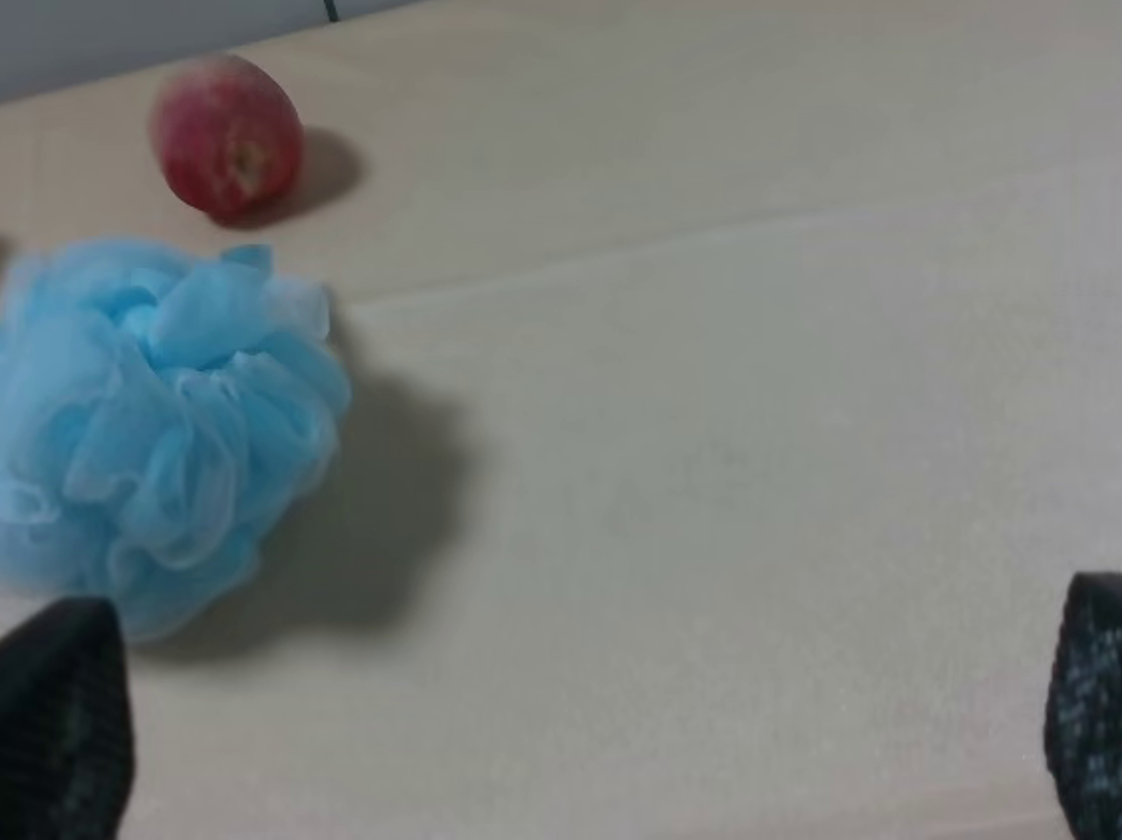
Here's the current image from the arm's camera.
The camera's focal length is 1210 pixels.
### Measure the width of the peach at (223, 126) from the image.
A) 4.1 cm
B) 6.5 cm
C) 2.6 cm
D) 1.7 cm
B

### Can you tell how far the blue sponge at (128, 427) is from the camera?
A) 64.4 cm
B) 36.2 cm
B

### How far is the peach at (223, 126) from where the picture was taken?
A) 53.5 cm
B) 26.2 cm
A

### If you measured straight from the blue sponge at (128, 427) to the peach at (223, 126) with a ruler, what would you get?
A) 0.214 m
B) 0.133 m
A

